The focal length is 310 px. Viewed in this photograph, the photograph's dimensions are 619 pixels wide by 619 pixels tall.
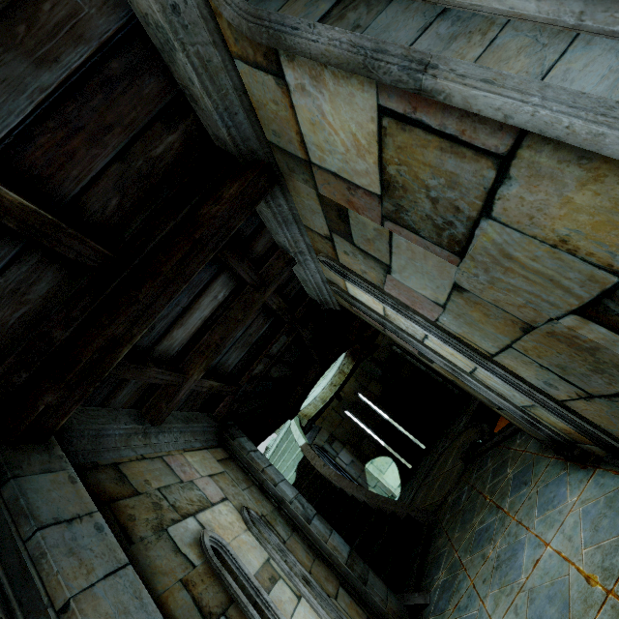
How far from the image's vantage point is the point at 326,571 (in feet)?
14.1

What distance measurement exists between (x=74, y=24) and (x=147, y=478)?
3826 millimetres

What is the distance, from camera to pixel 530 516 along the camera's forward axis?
12.1ft

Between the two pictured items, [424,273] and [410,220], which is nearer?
[410,220]

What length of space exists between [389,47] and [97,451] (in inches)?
156

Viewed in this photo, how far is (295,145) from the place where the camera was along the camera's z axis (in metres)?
2.24

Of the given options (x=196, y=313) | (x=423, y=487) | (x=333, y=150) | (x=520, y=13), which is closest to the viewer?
(x=520, y=13)

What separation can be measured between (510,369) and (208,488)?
380 cm

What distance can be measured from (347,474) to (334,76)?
1427 centimetres

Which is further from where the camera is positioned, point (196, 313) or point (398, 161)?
point (196, 313)

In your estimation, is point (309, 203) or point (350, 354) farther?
point (350, 354)

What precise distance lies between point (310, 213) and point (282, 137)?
898 mm

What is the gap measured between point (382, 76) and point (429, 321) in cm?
246

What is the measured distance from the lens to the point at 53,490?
7.39ft

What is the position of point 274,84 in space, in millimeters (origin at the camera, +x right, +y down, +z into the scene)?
(-211, -1342, 1847)

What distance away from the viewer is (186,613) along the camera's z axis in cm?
239

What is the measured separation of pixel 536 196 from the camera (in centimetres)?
130

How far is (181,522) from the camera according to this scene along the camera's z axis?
316 centimetres

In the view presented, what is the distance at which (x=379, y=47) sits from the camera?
1225mm

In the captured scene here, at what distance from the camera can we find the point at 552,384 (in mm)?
2602

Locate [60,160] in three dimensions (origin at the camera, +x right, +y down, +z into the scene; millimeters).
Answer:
(-1616, -969, 2008)

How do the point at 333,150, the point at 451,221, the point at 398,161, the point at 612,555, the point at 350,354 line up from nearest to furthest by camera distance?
the point at 398,161 → the point at 451,221 → the point at 333,150 → the point at 612,555 → the point at 350,354

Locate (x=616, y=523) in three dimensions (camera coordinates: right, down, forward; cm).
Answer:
(256, 179, 258)
